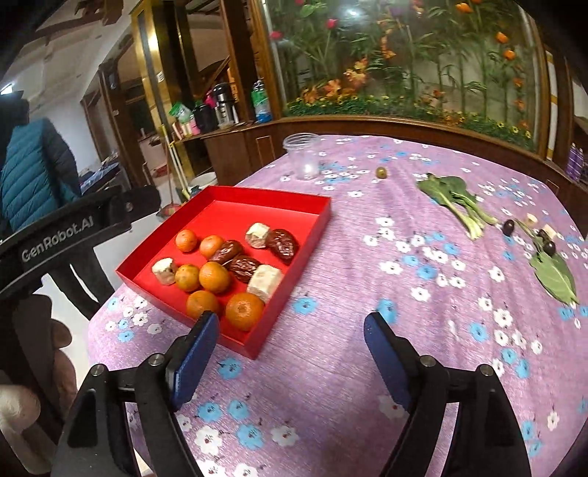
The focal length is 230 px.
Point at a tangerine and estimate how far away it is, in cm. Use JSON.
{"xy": [243, 310], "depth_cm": 19.8}
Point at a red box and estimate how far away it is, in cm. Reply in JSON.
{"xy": [225, 212], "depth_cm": 37.7}
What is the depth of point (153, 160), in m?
3.594
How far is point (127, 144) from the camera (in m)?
2.537
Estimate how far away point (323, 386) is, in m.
0.159
